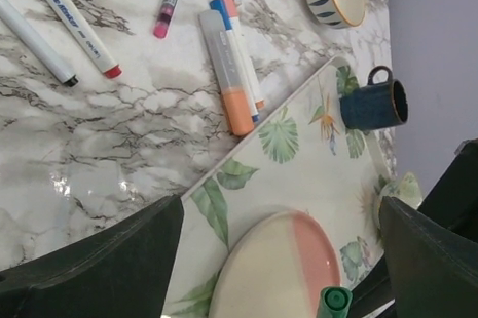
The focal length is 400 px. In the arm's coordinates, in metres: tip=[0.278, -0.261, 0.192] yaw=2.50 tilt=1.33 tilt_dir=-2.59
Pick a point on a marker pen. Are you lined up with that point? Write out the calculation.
Marker pen: pixel (234, 101)
Where the gripper would land if lowered vertically: (47, 227)
Error right in the picture ≈ 0.139 m
Error up in the picture ≈ 0.125 m
Picture right, in the arm's axes = (cos(yaw), sin(yaw)) = (cos(2.50), sin(2.50)) = (-0.801, 0.598)
Picture up, in the arm's axes = (-sin(yaw), cos(yaw)) = (-0.598, -0.801)
Move = error right × picture right + error up × picture up = 0.139 × (-0.801, 0.598) + 0.125 × (-0.598, -0.801) = (-0.186, -0.017) m
Target = tip + move = (0.278, -0.261) + (-0.186, -0.017) = (0.092, -0.278) m
Length of the move = √((-0.186)² + (-0.017)²) = 0.187 m
Lined up (within 0.02 m)? 0.187 ≥ 0.02, so no
